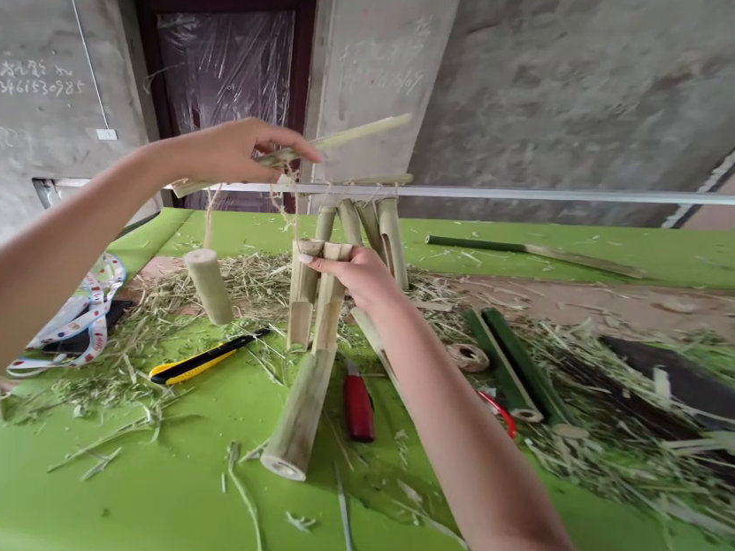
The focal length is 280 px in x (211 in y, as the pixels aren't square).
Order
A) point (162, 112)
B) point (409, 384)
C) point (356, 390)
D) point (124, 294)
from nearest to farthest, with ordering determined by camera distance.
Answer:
point (409, 384)
point (356, 390)
point (124, 294)
point (162, 112)

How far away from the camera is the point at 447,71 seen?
1715mm

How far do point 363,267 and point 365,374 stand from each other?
0.232m

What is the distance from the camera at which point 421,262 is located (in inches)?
35.80

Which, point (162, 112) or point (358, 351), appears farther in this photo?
point (162, 112)

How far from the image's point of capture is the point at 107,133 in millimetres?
1235

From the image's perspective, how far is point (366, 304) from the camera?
0.314m

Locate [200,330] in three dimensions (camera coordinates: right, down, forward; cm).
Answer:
(-27.4, 12.9, 42.7)

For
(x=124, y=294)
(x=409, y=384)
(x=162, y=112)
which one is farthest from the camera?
(x=162, y=112)

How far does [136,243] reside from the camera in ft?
2.302

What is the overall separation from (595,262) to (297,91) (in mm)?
1747

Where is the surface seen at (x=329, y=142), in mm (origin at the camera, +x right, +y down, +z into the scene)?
(-34, -169, 265)

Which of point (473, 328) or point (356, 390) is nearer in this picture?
point (356, 390)

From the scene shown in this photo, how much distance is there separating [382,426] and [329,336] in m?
0.139

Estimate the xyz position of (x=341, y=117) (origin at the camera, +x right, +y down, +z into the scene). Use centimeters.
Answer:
(-11.8, -109.3, 144.3)

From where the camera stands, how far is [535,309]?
0.753 meters

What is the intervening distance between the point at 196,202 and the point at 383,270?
2.101 meters

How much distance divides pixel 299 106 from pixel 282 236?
1266 mm

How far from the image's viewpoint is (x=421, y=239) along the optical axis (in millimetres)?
1125

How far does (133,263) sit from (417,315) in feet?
2.329

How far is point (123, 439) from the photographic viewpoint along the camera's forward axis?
9.83 inches

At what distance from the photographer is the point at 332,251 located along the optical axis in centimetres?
32.9
